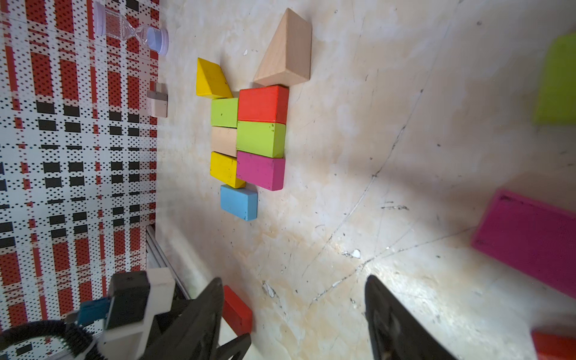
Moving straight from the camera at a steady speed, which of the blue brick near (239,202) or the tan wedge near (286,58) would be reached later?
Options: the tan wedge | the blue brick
the blue brick
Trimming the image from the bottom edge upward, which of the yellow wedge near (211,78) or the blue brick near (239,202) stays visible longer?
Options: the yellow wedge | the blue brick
the yellow wedge
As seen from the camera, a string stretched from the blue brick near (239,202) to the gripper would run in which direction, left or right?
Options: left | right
right
